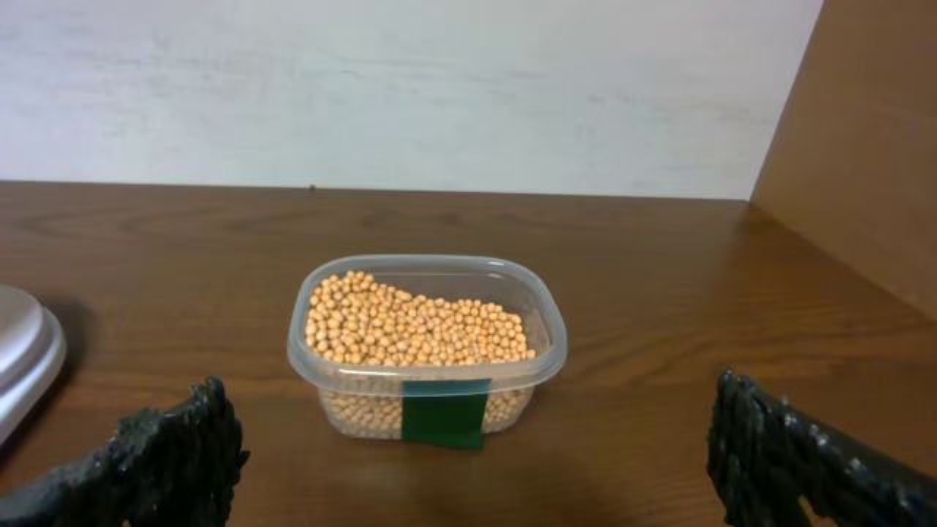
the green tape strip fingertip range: 181 millimeters
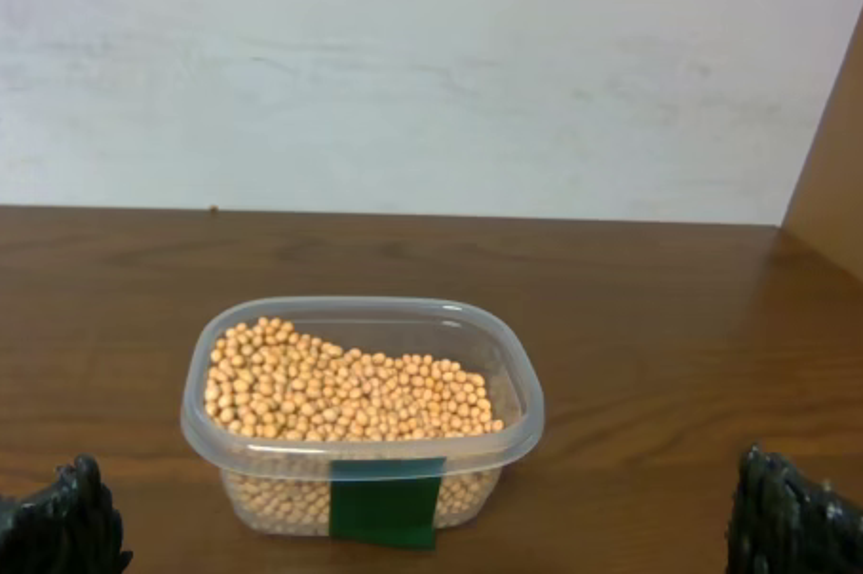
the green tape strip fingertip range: 181 millimeters
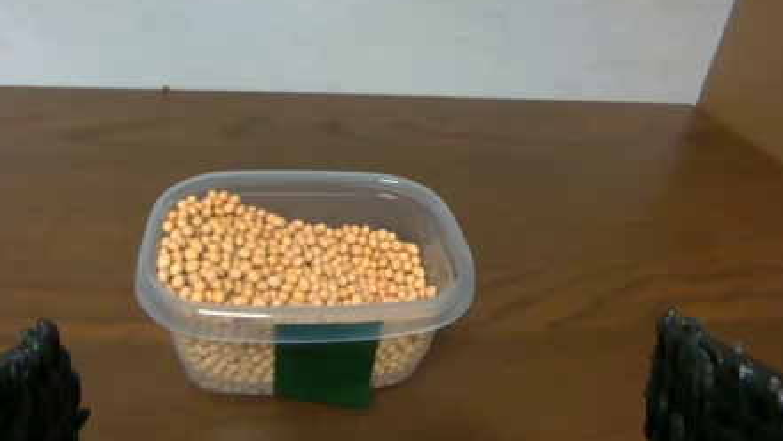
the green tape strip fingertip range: 181 millimeters
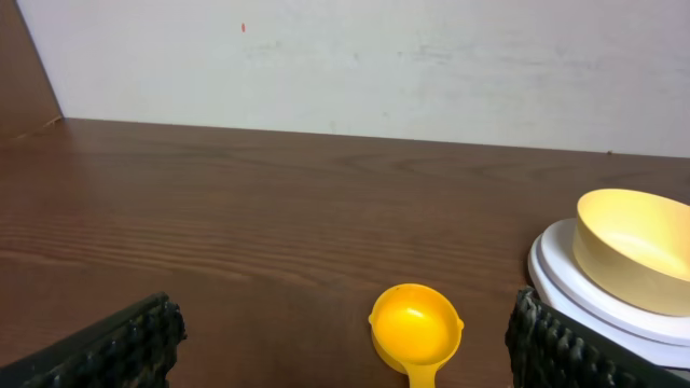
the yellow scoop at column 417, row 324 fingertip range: 194 millimeters
